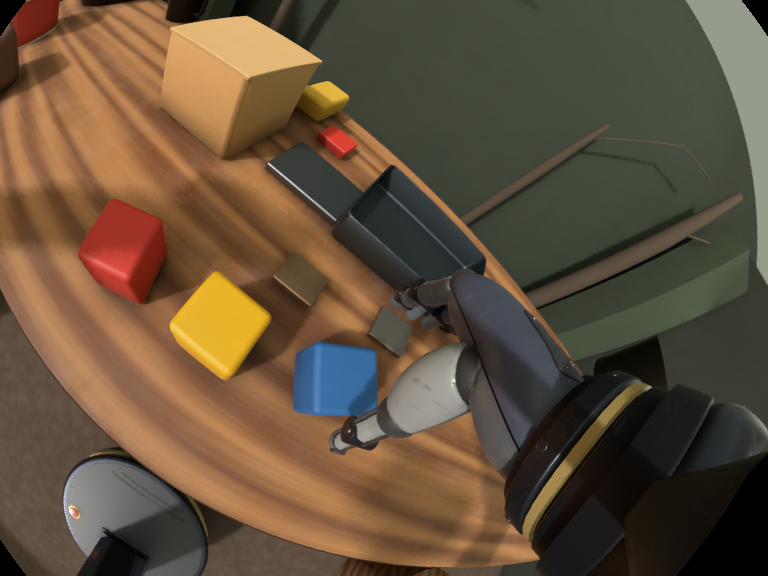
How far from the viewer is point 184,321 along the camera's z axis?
0.15 m

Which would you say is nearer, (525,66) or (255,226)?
(255,226)

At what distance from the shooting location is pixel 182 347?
0.19 meters

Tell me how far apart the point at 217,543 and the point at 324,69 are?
3206mm

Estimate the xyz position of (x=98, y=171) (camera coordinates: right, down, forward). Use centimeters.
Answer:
(-31.9, -13.0, 16.9)

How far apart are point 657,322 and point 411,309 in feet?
8.84

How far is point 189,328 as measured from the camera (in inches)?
6.11

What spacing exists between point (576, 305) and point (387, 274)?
253.6 cm

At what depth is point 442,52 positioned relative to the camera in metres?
1.50

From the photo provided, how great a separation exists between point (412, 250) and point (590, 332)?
2401 millimetres

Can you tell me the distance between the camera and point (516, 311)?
100 mm

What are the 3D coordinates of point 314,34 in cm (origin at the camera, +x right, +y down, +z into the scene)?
(-59.8, -218.0, 161.7)

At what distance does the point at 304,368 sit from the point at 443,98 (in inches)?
88.95

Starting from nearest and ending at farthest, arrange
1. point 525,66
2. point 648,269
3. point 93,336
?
point 93,336, point 525,66, point 648,269

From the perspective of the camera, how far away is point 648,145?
123.9 cm

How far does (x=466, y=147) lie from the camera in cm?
201.2

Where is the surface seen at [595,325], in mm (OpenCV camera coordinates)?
(1814, 322, 1877)

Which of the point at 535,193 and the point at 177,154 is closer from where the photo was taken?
the point at 177,154

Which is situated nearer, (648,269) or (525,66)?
(525,66)

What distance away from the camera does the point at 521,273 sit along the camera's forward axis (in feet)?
8.81

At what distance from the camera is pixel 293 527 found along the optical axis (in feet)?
0.59

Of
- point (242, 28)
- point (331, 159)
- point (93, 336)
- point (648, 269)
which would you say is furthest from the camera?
point (648, 269)

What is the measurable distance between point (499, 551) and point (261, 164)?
0.70 metres
